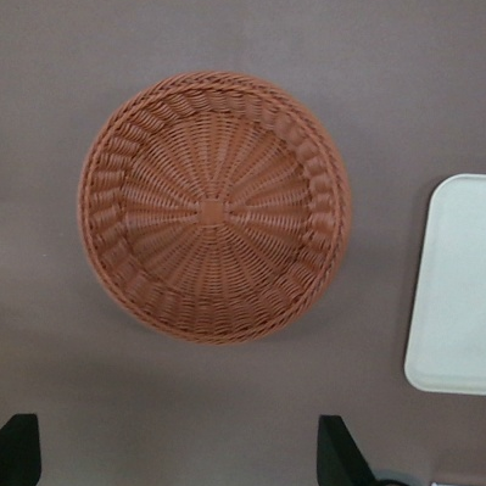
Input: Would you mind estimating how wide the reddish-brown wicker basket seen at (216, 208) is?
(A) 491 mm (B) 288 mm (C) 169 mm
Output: B
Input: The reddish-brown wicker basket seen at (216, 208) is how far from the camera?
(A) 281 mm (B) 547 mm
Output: B
